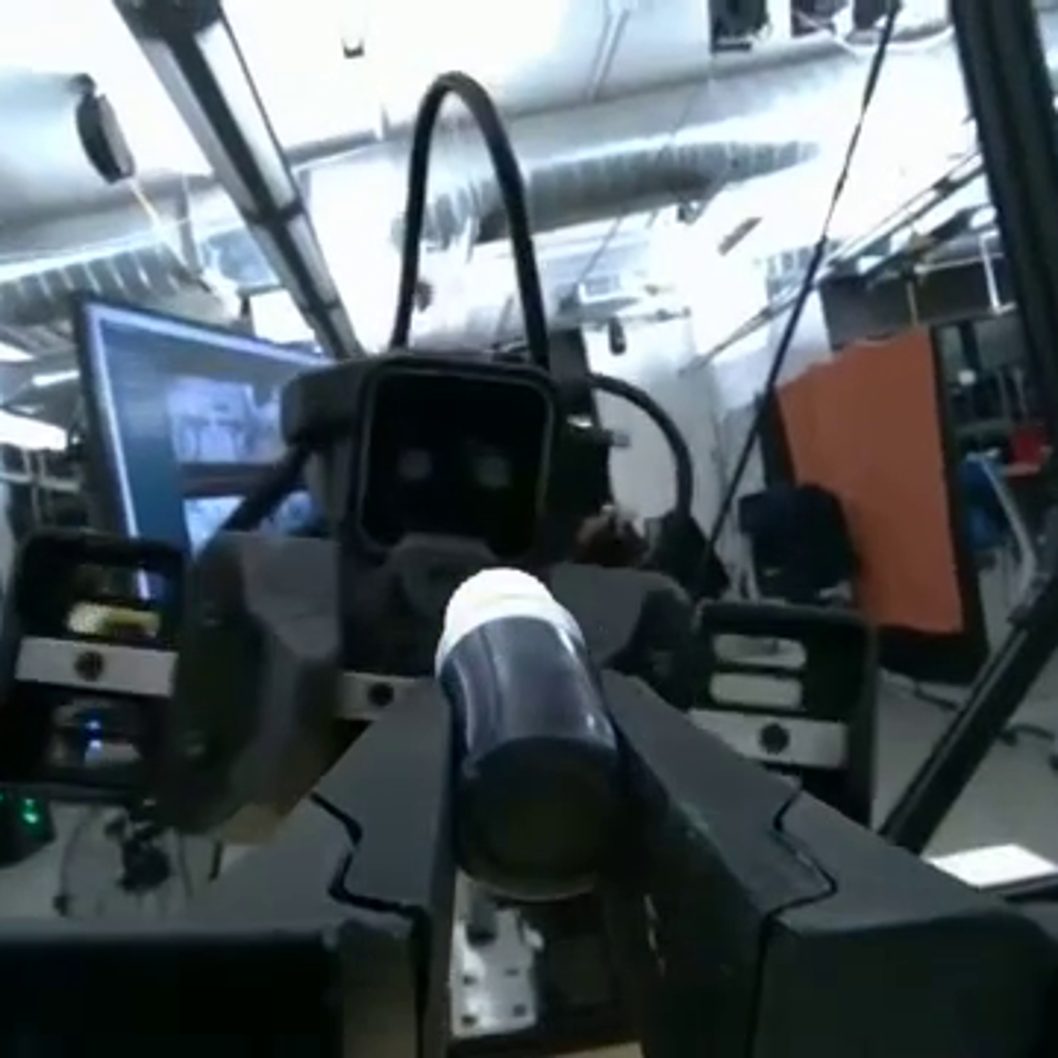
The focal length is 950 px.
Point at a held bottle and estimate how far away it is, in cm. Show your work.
Position in the image: (521, 721)
Opposite edges: (454, 741), (612, 724)
Span in the image = sqrt((612 - 454)**2 + (741 - 724)**2) = 159 px
Actual span ~ 1.5 cm
Depth = focal length * actual span / span in the image = 950 * 1.5 / 159 = 9.0 cm
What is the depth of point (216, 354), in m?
1.350
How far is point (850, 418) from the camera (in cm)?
427.4
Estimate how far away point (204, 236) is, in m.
4.436
